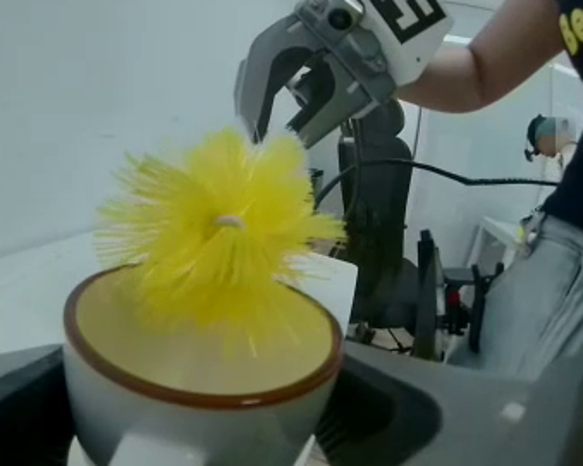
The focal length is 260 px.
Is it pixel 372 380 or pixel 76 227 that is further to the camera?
pixel 76 227

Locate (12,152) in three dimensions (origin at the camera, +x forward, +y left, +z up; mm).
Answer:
(290, 514, 160)

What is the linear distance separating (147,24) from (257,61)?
2.228 ft

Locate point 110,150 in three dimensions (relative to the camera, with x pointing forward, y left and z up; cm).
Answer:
(53.0, 44.6, 21.7)

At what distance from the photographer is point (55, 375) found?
4.8 cm

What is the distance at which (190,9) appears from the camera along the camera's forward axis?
0.664 metres

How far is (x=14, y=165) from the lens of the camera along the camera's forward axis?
0.986ft

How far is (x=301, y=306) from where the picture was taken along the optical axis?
0.090m

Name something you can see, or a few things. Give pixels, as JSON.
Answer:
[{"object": "white cup", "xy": [202, 403]}]

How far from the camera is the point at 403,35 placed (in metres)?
0.167

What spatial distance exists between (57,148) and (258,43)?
1.712 ft

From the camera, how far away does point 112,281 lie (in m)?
0.069

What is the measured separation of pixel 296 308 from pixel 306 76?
19.3cm

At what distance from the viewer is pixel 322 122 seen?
0.196 m

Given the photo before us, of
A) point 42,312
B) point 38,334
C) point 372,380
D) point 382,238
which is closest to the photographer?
point 372,380

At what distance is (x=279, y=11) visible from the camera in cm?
135.7

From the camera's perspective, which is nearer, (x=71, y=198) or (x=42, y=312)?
(x=42, y=312)

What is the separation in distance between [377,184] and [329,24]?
0.766 meters
